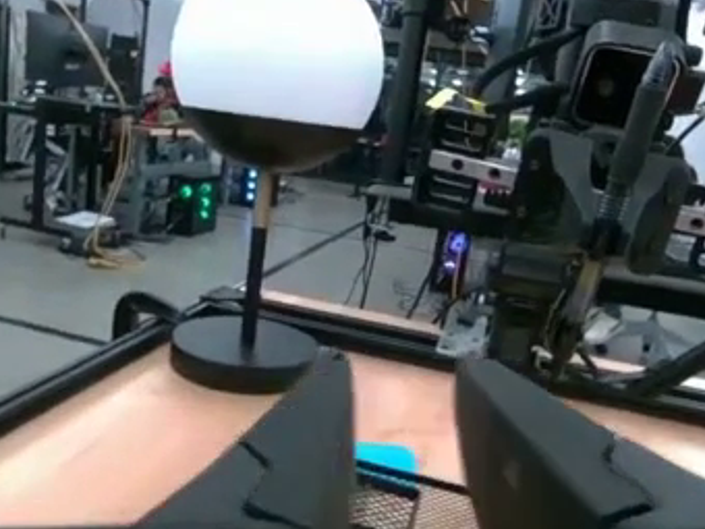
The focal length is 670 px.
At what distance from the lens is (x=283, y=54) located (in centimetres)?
56.6

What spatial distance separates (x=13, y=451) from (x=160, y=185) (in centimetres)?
482.5

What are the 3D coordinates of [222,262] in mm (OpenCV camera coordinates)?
(-922, -15, 4749)

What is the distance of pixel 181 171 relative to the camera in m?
5.122

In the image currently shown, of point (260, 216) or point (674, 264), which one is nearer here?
point (674, 264)

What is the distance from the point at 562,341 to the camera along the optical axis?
0.295 meters

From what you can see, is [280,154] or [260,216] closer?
[280,154]

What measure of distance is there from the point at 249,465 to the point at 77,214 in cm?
502.3

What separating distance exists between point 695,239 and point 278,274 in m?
3.987

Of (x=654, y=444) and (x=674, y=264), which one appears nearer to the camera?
(x=674, y=264)

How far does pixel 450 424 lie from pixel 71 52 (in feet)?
15.445

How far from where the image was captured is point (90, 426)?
0.528 metres

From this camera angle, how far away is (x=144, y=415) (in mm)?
561

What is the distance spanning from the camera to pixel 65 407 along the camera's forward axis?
1.811 ft

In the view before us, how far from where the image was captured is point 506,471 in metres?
0.082

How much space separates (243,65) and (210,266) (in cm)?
410.5

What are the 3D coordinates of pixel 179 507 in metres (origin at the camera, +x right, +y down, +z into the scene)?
(-0.016, 0.022, 0.061)

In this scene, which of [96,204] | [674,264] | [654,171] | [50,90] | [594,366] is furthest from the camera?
[96,204]

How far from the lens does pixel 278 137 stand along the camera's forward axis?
586mm

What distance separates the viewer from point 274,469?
0.067 metres

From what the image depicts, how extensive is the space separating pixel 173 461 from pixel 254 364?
0.502 ft

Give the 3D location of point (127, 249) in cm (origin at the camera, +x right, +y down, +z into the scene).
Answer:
(-156.4, -10.1, 462.3)

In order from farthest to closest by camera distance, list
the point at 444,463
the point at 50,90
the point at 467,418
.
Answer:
the point at 50,90 → the point at 444,463 → the point at 467,418
